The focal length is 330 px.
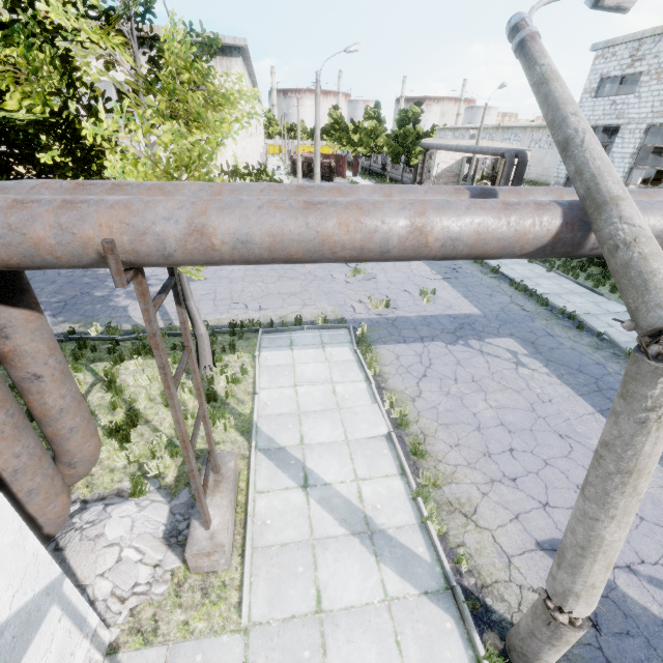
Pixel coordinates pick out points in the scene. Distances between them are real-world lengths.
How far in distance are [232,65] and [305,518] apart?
23.3 m

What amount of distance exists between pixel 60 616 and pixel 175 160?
6066 millimetres

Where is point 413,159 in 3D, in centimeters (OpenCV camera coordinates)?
(956, -2003, 3850)

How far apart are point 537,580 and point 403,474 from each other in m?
2.53

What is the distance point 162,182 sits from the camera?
3.48m

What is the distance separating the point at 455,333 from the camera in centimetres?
1168

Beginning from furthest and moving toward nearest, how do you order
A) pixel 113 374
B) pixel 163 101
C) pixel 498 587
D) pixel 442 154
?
pixel 442 154 → pixel 113 374 → pixel 163 101 → pixel 498 587

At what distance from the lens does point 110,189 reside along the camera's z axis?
3336 millimetres

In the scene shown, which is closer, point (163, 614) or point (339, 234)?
point (339, 234)

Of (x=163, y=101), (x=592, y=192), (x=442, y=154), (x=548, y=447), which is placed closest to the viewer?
(x=592, y=192)

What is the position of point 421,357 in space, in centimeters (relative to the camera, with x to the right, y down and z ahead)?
(278, 82, 1030)

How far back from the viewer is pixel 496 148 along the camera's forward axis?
24.6 m

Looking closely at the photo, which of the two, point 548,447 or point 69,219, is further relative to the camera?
point 548,447

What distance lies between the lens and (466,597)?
4.92 meters

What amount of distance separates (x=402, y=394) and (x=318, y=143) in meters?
18.4

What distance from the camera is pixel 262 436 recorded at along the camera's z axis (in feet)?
24.4

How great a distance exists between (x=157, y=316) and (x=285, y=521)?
29.9 ft

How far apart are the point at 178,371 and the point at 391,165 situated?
6010 cm

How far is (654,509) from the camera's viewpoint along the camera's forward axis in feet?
20.5

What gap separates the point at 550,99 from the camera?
3.45 meters

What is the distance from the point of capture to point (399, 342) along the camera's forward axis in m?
11.0

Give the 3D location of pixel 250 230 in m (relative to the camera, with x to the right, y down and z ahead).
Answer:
(-0.67, -0.83, 2.73)
